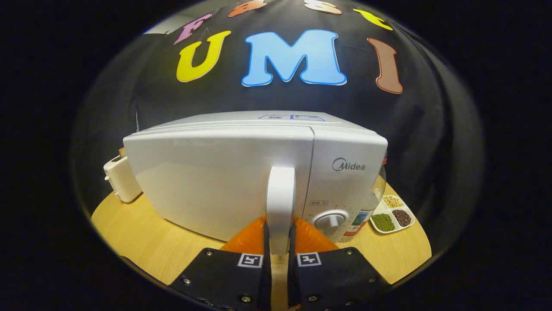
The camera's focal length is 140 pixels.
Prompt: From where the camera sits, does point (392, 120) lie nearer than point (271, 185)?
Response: no

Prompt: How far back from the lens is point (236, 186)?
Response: 126 mm

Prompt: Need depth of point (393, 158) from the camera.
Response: 433 mm

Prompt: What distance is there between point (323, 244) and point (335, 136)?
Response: 93 mm

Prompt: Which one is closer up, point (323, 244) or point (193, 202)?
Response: point (323, 244)

